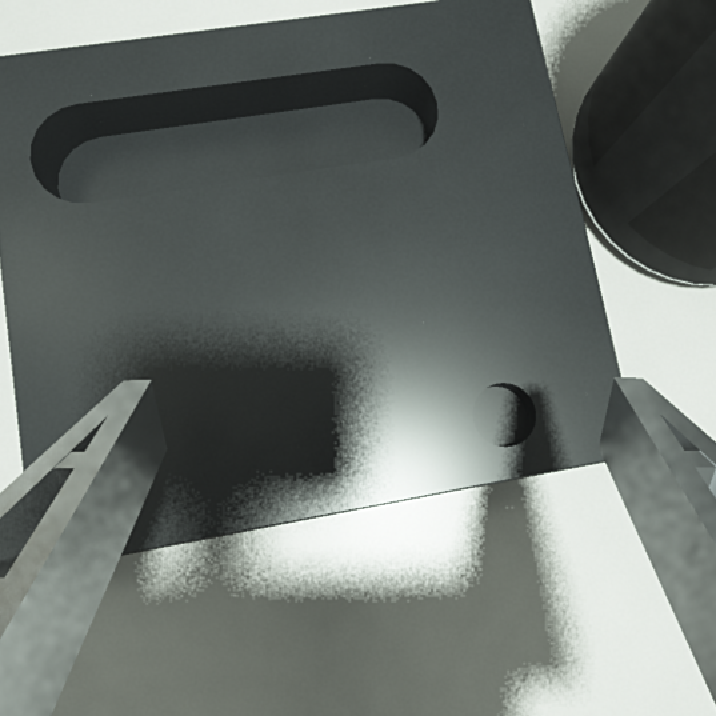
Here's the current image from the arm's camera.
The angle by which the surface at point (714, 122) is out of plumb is 0 degrees.
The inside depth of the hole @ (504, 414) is 0.7cm.
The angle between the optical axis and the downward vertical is 10 degrees.
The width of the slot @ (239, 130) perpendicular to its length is 2.3cm.
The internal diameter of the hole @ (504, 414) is 1.3cm.
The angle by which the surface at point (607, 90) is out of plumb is 0 degrees.
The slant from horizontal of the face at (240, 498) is 0 degrees.
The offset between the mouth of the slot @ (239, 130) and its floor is 1.4cm.
